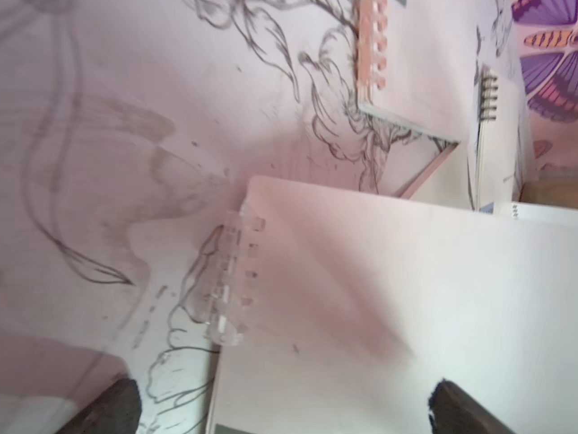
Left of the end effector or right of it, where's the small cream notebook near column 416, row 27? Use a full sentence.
To line up with the small cream notebook near column 416, row 27, the gripper must shift right.
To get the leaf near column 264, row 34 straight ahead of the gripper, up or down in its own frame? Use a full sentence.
To aim directly at the leaf near column 264, row 34, the end effector must shift, in its own frame, up.
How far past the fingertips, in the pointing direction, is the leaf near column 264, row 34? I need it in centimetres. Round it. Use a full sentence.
Depth-wise, along the approach, the leaf near column 264, row 34 lies in front of the fingers by 8 centimetres.
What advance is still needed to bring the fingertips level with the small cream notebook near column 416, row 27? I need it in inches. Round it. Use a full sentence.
The forward distance from the fingertips along the gripper's pointing direction to the small cream notebook near column 416, row 27 is 7 inches.
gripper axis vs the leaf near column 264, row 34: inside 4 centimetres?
no
